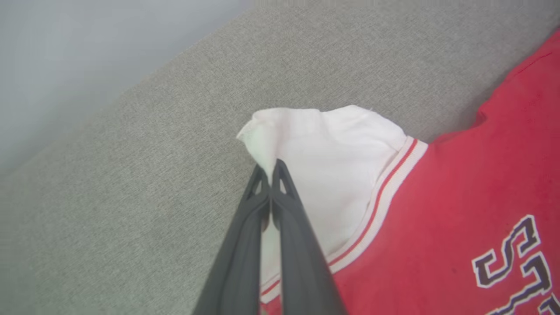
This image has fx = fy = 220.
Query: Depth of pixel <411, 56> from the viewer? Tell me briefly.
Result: The image puts pixel <411, 56> at a depth of 20.2 cm.
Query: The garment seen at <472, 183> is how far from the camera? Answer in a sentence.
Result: The estimated depth of the garment seen at <472, 183> from the camera is 16.7 cm.
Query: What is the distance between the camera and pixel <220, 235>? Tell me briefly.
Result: The depth of pixel <220, 235> is 17.2 cm.
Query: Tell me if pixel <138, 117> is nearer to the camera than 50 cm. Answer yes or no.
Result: yes
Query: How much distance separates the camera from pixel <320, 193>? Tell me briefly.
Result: The image puts pixel <320, 193> at a depth of 16.0 cm.
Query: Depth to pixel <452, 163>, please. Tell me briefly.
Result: Looking through the camera, pixel <452, 163> is about 16.8 cm away.
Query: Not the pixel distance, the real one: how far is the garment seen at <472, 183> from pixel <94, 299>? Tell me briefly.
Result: Straight-line distance, the garment seen at <472, 183> to pixel <94, 299>: 32.6 cm.
